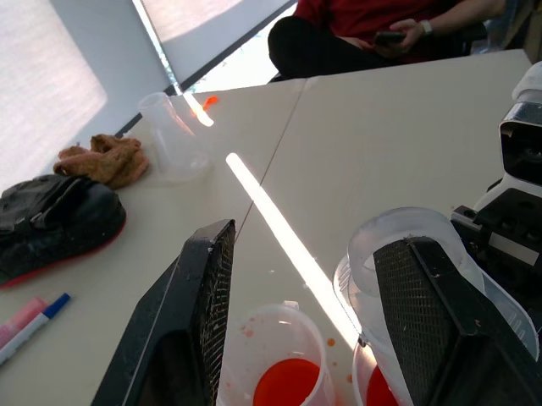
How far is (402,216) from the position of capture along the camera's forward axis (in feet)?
0.30

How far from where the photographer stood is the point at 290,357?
282 mm

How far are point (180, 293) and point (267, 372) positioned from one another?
9.77 inches

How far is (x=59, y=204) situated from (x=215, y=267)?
18.03 inches

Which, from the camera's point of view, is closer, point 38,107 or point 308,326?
point 308,326

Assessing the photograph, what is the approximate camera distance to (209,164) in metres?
0.57

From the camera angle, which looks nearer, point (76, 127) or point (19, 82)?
point (19, 82)

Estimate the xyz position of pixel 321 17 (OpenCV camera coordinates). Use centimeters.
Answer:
(18.3, -67.3, 118.8)

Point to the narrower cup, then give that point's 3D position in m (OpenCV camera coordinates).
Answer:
[283, 355], at (0.011, 0.126, 0.278)

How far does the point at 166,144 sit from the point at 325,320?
0.36m

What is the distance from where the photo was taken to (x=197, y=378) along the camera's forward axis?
0.214 feet

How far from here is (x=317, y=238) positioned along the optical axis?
38.8 centimetres

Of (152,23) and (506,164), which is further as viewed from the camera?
(152,23)

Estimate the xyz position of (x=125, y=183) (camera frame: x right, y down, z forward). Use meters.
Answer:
(-0.252, -0.036, 0.582)

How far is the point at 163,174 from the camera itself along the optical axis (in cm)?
55.4

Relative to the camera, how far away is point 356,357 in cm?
21.5

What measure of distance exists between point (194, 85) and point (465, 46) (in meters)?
0.91

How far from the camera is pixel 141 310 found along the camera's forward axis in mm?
64
